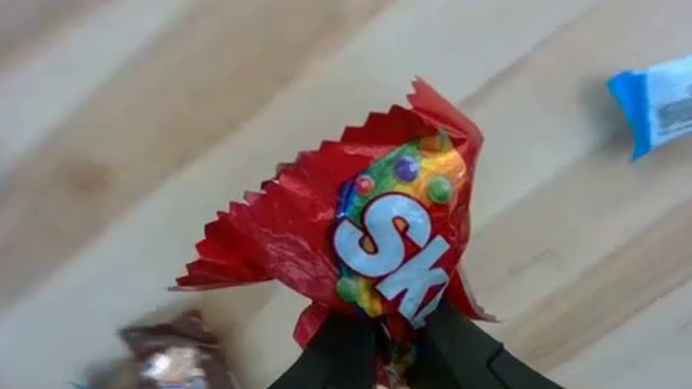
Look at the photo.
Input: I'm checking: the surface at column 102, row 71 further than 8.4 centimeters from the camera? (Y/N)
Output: Y
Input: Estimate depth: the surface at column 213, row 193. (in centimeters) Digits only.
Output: 18.8
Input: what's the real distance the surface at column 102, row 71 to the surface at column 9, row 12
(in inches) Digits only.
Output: 1.4
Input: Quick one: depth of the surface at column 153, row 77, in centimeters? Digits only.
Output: 17.9
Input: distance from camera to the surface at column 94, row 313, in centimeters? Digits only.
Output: 19.7
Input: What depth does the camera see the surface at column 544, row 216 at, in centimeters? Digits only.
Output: 19.5
